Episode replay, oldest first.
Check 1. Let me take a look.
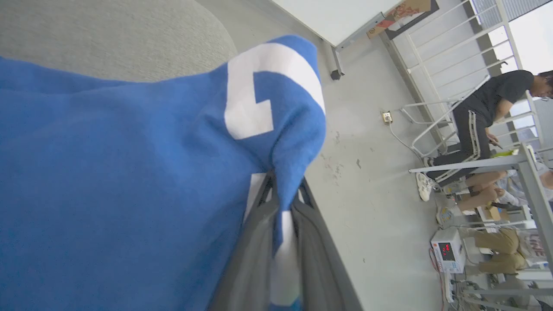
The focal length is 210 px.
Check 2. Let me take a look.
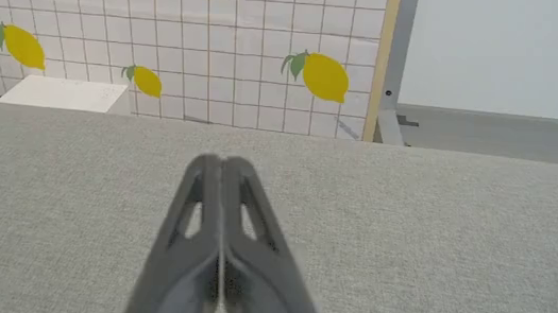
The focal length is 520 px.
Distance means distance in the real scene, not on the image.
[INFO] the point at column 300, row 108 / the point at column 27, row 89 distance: 532mm.
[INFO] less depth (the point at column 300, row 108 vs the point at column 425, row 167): The point at column 425, row 167.
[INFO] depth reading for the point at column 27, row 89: 966mm.
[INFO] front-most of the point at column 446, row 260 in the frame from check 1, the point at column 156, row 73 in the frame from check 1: The point at column 156, row 73 in the frame from check 1.
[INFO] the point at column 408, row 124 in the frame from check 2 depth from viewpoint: 1175mm.
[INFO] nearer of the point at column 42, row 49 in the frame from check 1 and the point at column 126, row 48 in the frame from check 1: The point at column 42, row 49 in the frame from check 1.
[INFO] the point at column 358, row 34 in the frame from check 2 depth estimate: 898mm.
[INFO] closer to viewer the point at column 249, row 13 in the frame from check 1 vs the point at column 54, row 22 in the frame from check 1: The point at column 54, row 22 in the frame from check 1.
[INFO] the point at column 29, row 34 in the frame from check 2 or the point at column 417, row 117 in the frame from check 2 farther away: The point at column 417, row 117 in the frame from check 2.
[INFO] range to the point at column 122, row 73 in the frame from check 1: 186mm.
